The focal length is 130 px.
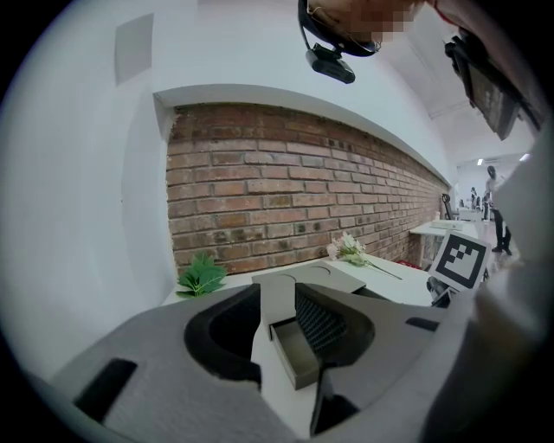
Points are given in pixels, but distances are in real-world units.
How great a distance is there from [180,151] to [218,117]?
0.208 meters

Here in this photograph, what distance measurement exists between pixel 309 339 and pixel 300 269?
31.5cm

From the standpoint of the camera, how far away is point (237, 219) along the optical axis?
0.467 meters

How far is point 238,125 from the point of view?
0.451m

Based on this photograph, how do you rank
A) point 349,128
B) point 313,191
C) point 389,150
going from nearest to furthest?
point 313,191
point 349,128
point 389,150

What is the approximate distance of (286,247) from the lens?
1.730 feet

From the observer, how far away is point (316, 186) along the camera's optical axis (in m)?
0.563

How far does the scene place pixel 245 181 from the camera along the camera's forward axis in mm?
472

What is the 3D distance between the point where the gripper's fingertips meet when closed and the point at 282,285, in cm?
21.9

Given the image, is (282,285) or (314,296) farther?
(282,285)

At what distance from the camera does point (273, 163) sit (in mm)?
501

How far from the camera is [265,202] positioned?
496 mm

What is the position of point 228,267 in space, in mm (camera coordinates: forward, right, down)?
(460, -185, 175)

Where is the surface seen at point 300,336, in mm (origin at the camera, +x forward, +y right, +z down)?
(194, 43, 212)

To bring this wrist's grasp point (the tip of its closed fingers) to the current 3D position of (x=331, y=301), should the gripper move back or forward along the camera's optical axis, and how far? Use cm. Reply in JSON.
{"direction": "back", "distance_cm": 4.4}

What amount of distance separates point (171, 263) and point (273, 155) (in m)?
0.565

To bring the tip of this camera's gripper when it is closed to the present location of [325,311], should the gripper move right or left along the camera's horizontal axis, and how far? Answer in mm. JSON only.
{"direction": "right", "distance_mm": 19}

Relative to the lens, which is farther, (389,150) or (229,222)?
(389,150)

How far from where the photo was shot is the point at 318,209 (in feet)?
1.862

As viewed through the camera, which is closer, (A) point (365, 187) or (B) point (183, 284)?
(B) point (183, 284)

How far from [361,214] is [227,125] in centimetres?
78.5

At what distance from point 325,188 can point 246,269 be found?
0.495 meters

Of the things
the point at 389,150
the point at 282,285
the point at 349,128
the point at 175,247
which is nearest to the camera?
the point at 282,285

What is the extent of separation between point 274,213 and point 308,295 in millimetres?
437

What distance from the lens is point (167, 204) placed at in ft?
1.277

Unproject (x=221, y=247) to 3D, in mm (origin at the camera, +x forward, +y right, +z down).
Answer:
(451, -205, 94)

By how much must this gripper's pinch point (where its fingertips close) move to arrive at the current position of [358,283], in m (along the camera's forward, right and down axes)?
(0.153, 0.185, 0.094)
